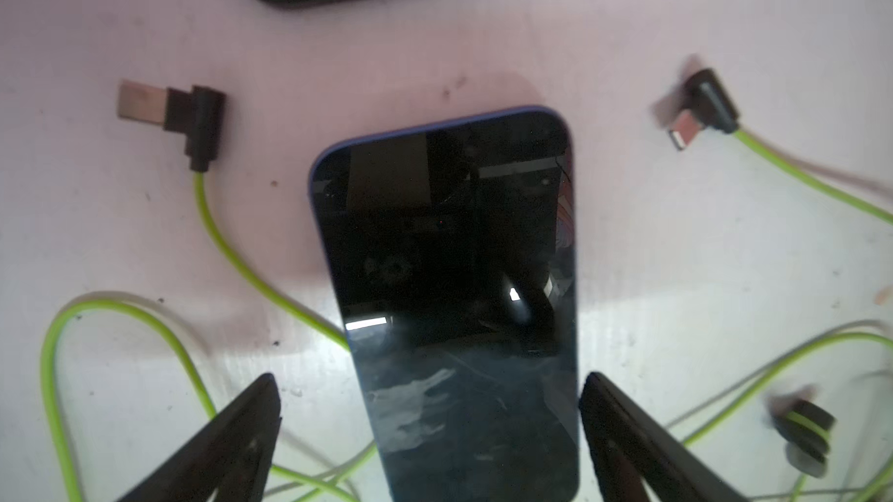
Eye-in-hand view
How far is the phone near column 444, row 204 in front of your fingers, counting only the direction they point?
Around 2.2 cm to go.
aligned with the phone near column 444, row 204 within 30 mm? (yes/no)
No
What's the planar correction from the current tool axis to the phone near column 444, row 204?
Move the gripper 0.5 cm right and 4.7 cm up.
